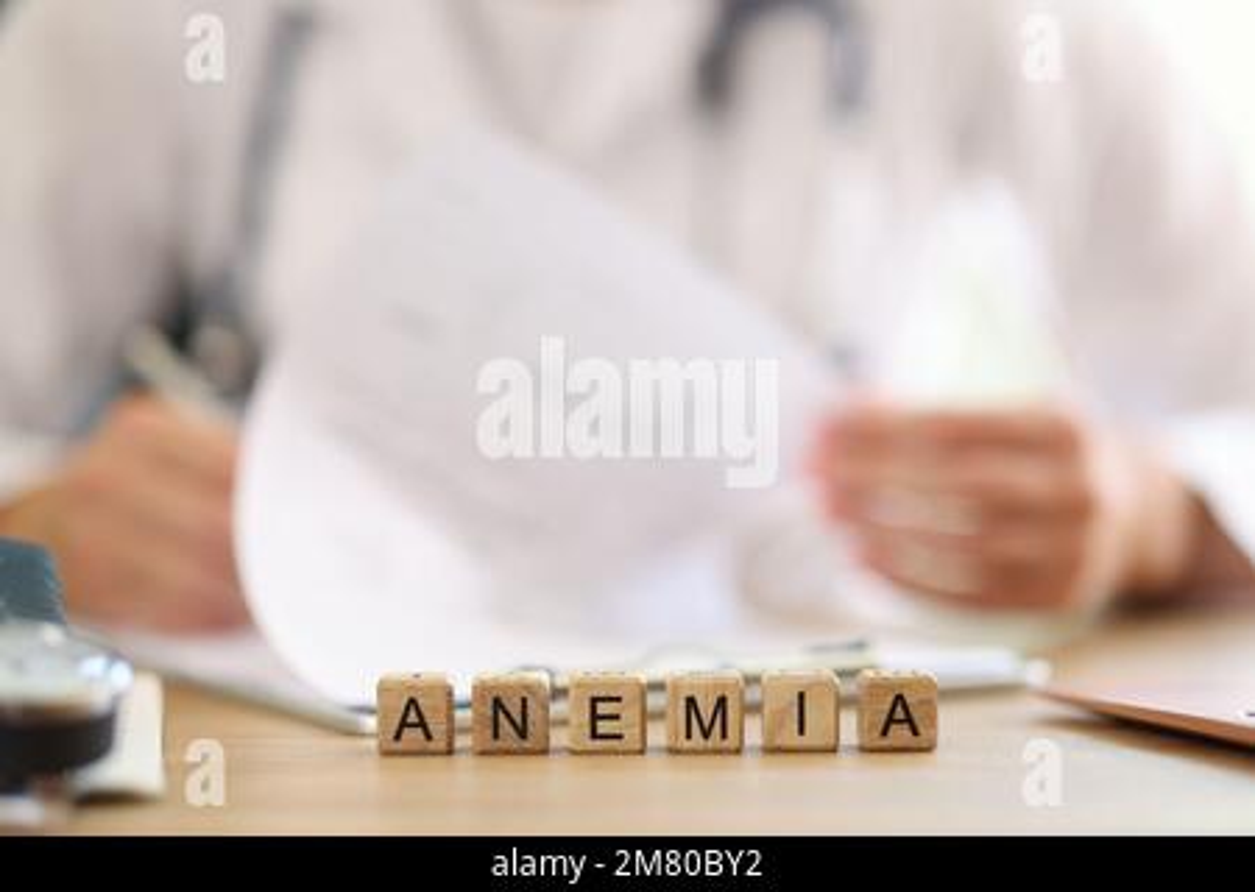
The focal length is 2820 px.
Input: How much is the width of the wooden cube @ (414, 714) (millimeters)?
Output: Maybe 10 millimeters.
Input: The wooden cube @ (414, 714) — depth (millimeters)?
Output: Somewhere near 376 millimeters.
